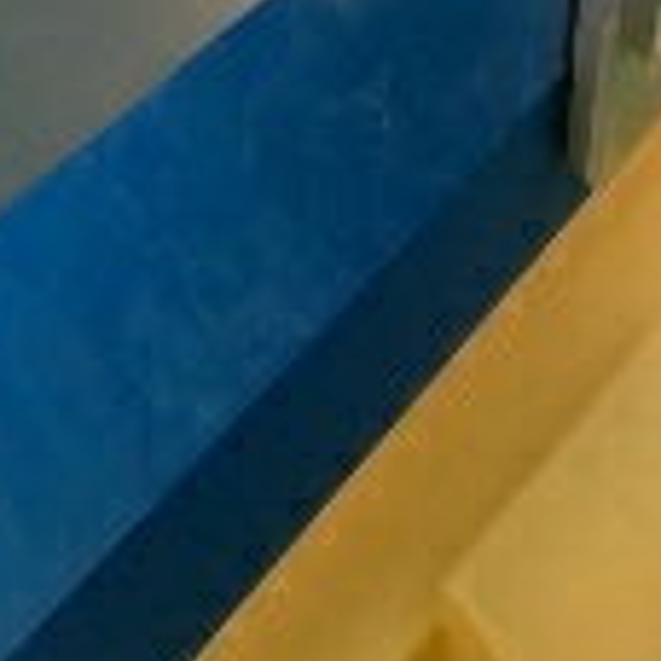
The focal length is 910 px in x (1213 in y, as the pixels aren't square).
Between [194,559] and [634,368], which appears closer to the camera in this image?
[194,559]

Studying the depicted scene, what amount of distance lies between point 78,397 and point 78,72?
0.671 feet

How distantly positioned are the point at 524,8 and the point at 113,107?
0.605 feet

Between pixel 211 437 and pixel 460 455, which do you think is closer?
pixel 211 437

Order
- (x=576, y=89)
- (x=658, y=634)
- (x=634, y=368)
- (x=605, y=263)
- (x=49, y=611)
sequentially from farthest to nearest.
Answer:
(x=605, y=263) > (x=634, y=368) > (x=658, y=634) > (x=576, y=89) > (x=49, y=611)

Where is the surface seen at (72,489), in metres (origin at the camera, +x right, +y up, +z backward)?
(-0.026, -0.012, -0.100)

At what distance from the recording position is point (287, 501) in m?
0.119

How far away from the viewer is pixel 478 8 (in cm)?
12.5

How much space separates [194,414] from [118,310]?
0.047 ft

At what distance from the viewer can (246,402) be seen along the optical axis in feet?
0.336

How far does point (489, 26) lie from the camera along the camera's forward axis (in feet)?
0.405

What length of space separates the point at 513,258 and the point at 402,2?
0.108ft

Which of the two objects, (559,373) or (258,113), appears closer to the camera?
(258,113)

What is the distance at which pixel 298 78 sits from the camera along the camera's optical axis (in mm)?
122

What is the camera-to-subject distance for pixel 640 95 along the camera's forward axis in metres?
0.121

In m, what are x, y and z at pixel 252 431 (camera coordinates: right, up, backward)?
(-0.008, -0.008, -0.105)

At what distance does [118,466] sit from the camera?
0.330 ft

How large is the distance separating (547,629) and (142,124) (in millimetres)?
84

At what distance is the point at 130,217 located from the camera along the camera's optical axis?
114 millimetres

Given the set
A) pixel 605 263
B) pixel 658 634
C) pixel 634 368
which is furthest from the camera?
pixel 605 263

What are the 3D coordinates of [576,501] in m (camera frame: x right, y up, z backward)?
(0.042, -0.022, -0.152)

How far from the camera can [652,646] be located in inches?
5.51
